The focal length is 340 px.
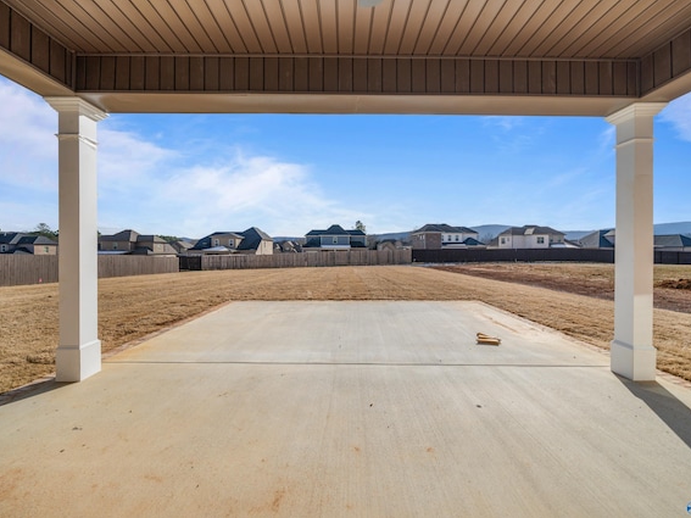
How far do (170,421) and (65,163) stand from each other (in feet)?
9.27

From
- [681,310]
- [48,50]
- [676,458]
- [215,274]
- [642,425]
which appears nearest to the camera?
[676,458]

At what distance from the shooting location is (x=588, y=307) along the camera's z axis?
870 centimetres

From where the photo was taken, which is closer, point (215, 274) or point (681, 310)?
point (681, 310)

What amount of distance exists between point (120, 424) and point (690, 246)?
7009cm

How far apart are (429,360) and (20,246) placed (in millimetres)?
53118

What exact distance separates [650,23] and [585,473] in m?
3.61

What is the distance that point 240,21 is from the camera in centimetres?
290

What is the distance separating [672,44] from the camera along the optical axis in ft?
10.3

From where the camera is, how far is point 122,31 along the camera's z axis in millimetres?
3078

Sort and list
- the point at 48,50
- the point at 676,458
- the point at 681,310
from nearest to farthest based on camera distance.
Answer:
the point at 676,458
the point at 48,50
the point at 681,310

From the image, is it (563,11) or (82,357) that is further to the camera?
(82,357)

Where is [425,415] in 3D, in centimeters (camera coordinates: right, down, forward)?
(66, 128, 283)

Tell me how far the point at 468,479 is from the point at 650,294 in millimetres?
3105

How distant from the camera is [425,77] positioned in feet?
11.4

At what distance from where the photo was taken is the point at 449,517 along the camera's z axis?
173 cm

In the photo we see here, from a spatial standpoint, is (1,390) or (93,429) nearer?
(93,429)

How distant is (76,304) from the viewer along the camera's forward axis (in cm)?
357

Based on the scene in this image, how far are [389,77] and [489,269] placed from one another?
79.7 feet

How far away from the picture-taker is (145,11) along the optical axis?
2790 mm

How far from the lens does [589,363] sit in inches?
162

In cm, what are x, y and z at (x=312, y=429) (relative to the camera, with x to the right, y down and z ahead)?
(-25, 129, 260)

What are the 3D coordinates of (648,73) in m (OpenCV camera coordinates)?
(3.00, -1.83, 3.41)
